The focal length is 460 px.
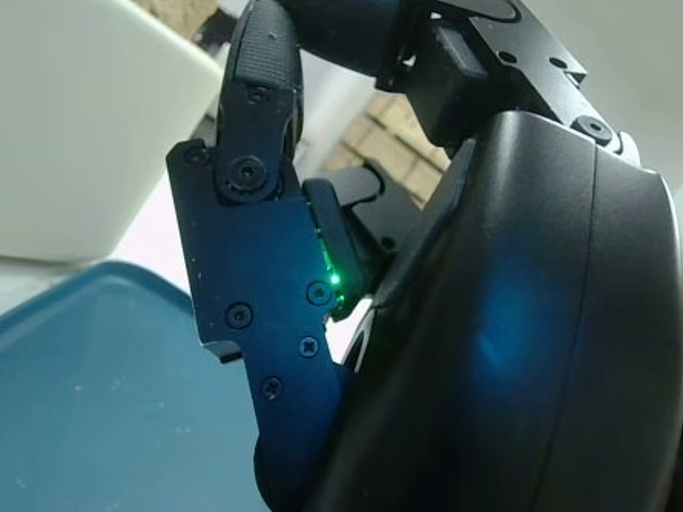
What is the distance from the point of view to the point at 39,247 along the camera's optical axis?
27.8cm

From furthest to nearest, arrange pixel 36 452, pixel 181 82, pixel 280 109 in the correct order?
pixel 181 82 → pixel 36 452 → pixel 280 109

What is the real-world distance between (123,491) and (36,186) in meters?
0.162

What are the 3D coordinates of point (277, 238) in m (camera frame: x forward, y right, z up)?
(0.077, -0.011, 0.003)

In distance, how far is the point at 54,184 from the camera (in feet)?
0.849

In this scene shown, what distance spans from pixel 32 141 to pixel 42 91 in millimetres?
28

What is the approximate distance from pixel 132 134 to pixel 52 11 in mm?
80

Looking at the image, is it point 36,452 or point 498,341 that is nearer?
point 498,341

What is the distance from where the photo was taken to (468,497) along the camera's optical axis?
0.054 m

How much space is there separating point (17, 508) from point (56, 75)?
184 mm

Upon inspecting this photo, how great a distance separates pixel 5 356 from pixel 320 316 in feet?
0.679

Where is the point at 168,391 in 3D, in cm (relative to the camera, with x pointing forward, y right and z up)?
(26.3, -9.5, -7.4)

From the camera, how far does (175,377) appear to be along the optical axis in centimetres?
27.4

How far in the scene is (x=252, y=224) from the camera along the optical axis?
0.255ft

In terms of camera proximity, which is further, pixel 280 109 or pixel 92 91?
pixel 92 91

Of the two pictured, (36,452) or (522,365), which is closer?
(522,365)

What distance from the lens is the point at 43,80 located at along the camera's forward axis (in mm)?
219

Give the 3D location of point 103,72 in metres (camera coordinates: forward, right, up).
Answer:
(0.236, -0.122, 0.095)

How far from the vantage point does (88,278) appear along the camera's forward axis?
28.8 centimetres

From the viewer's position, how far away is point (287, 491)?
0.071 meters

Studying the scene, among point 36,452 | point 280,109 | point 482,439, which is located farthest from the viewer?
point 36,452

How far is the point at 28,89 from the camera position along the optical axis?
0.216 metres
